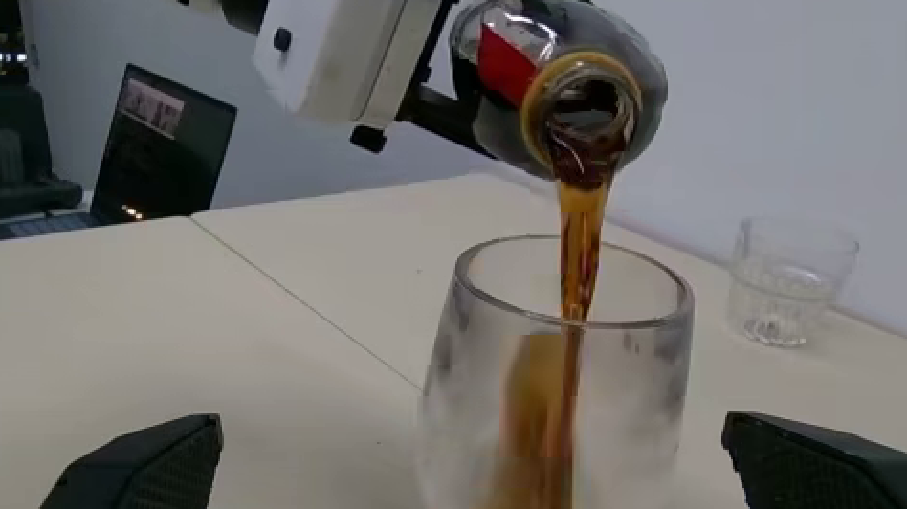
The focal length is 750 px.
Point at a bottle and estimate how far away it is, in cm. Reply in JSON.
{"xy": [555, 75], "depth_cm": 18.0}
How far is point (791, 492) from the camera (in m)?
0.09
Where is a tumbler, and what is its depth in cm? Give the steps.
Pixel: (791, 280)
Endpoints: (730, 270), (837, 294)
Size in the image = sqrt((837 - 730)^2 + (294 - 270)^2) = 110 px
Physical size: about 7.6 cm
Depth = focal length * physical size / size in the image = 750 * 7.6 / 110 = 51.8 cm
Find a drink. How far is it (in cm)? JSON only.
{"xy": [567, 270], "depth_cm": 19.7}
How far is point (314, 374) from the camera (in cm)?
46.3
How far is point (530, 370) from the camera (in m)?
0.17
